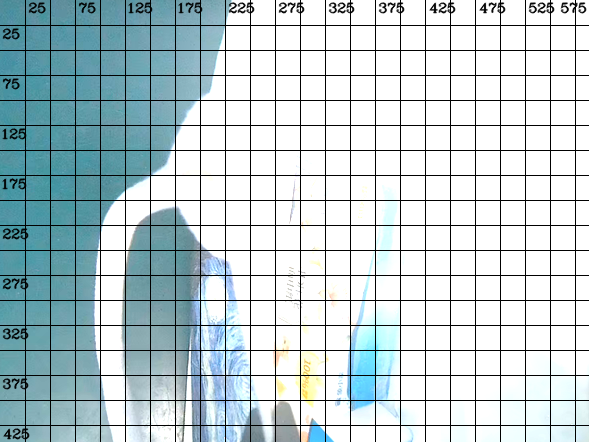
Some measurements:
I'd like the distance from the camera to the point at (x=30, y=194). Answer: about 27.8 centimeters
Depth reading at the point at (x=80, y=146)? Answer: about 28.9 centimeters
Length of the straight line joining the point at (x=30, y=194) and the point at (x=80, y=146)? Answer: about 5.7 centimeters
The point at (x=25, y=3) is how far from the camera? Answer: about 26.2 centimeters
